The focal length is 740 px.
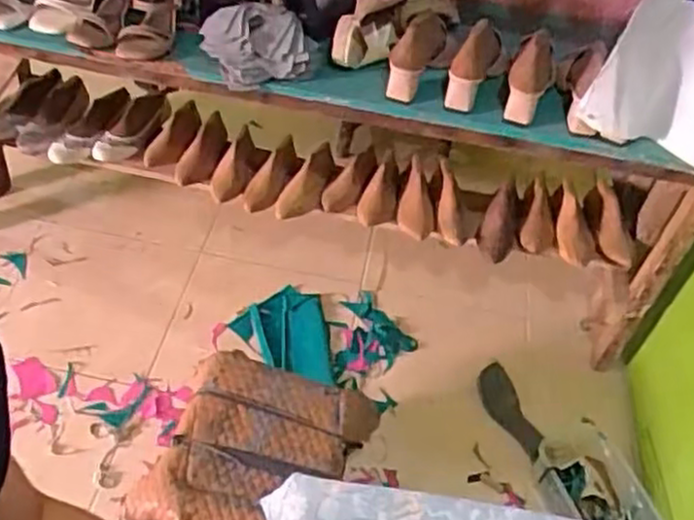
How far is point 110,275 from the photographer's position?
175.8 cm

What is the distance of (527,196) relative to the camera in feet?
5.371

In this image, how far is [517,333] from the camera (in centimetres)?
174.2

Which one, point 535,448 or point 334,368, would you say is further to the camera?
point 334,368

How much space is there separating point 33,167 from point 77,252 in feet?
1.121

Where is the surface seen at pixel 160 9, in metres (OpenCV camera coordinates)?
(-0.339, -0.457, 1.328)

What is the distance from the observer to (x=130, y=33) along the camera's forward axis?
1.313 meters

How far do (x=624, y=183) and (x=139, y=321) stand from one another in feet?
3.806

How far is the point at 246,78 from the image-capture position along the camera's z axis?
1255 mm

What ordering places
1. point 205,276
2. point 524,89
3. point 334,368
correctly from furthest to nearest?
1. point 205,276
2. point 334,368
3. point 524,89

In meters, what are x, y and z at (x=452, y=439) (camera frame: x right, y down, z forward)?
(0.217, 0.371, 1.527)

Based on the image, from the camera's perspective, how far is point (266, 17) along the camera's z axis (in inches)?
51.12

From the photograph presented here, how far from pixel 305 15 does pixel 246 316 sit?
686 mm

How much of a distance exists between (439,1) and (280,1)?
29.2 centimetres

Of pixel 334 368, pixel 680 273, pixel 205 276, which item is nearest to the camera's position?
pixel 680 273

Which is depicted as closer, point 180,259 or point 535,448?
point 535,448

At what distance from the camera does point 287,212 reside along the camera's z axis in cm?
165.2

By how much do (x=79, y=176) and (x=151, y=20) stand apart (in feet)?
2.543

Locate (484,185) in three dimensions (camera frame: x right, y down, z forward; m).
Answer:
(0.392, -0.214, 2.111)

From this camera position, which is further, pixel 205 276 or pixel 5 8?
pixel 205 276

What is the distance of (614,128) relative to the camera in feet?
3.959

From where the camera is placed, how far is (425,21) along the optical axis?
1277 millimetres

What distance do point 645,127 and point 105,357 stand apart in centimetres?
117.5
